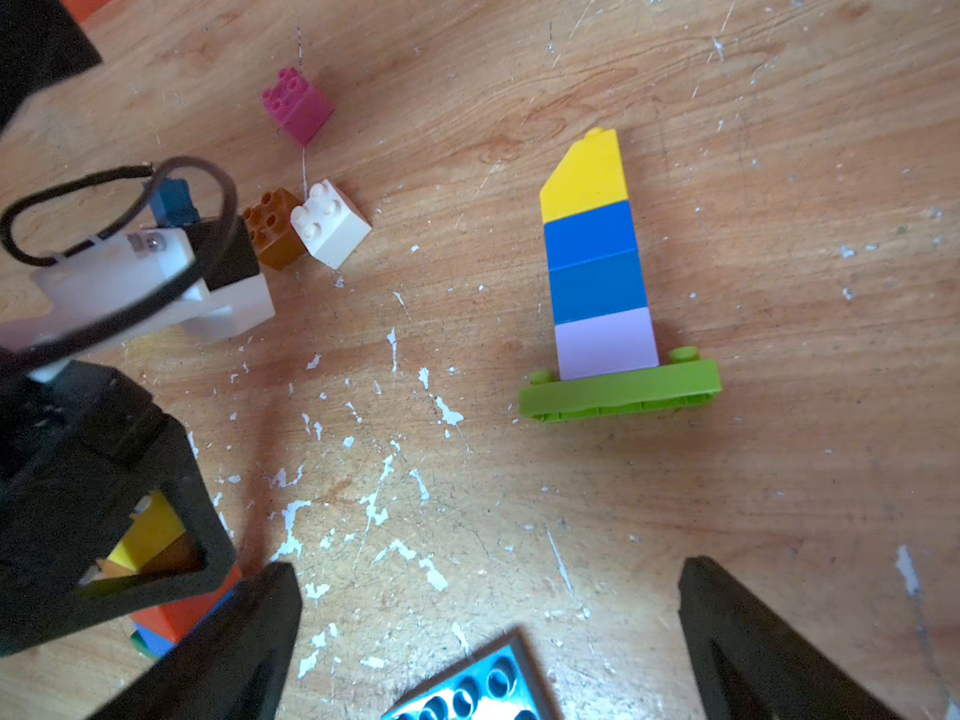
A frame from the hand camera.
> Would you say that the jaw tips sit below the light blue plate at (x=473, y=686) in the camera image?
no
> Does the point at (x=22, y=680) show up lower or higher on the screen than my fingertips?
lower
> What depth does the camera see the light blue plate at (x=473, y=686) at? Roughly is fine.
15cm
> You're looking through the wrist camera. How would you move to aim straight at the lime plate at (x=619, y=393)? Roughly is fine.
right 4cm, up 2cm
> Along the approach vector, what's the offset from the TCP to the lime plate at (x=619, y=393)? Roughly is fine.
5cm
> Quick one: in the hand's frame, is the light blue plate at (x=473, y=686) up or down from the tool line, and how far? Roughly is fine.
down 8cm
